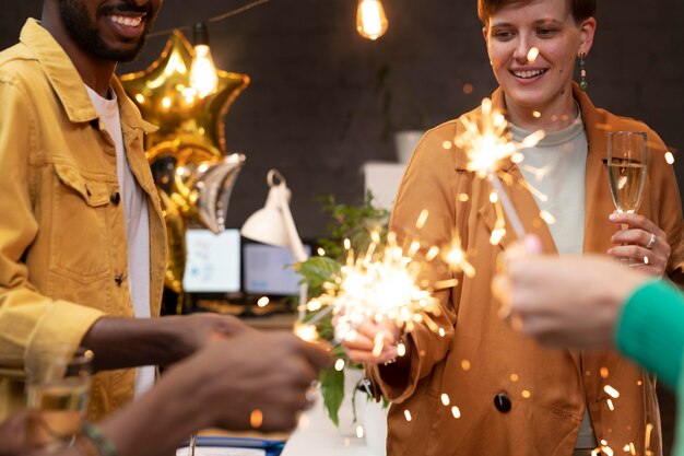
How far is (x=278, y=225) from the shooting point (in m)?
3.44

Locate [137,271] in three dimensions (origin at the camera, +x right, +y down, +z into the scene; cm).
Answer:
(-43, 9, 208)

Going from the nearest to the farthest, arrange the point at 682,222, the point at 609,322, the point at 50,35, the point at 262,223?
the point at 609,322, the point at 50,35, the point at 682,222, the point at 262,223

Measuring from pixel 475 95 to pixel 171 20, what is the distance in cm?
216

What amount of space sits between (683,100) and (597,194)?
16.0ft

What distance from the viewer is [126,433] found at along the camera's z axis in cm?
113

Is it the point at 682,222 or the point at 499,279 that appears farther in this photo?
the point at 682,222

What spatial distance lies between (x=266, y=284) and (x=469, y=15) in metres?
2.27

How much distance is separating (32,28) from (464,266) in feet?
3.20

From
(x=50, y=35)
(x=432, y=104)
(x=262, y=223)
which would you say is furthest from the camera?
(x=432, y=104)

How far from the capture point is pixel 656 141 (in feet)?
7.28

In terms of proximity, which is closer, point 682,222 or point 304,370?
point 304,370

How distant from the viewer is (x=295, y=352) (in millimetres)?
1234

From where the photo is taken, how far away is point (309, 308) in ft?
8.48

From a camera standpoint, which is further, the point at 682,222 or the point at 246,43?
the point at 246,43

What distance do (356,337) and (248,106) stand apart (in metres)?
5.09

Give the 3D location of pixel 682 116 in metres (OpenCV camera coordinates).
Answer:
(2.25, -0.74, 6.62)

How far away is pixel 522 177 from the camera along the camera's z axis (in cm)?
219

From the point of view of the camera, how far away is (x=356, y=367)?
2729 mm

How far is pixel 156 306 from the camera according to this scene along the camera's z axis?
2113mm

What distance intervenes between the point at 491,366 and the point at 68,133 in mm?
958

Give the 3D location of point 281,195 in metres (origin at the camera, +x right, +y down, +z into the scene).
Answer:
(-0.21, -0.11, 3.44)

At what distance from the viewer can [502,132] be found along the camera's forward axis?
222cm
